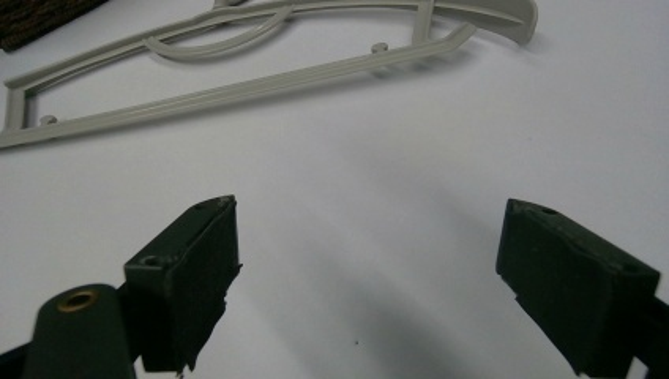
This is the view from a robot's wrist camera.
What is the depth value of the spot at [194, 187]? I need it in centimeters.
19.4 cm.
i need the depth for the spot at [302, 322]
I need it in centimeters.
14.7 cm.
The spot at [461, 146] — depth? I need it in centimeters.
18.3 cm.
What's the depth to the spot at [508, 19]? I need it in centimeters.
21.2 cm.
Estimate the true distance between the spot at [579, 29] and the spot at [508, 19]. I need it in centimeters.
4.9 cm.
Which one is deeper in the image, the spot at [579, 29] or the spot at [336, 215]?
The spot at [579, 29].
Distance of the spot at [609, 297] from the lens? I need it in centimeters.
6.2 cm.
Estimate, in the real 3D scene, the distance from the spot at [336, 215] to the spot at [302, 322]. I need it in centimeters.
5.3 cm.
